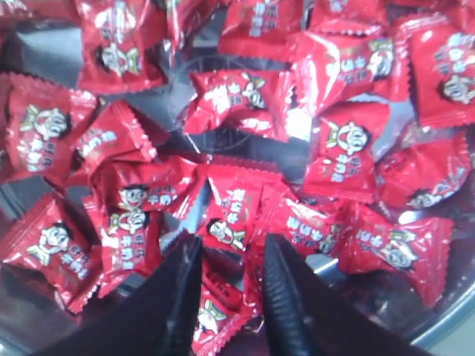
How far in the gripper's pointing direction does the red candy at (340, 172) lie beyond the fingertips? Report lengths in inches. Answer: 1.1 inches
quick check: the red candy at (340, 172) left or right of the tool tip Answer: right
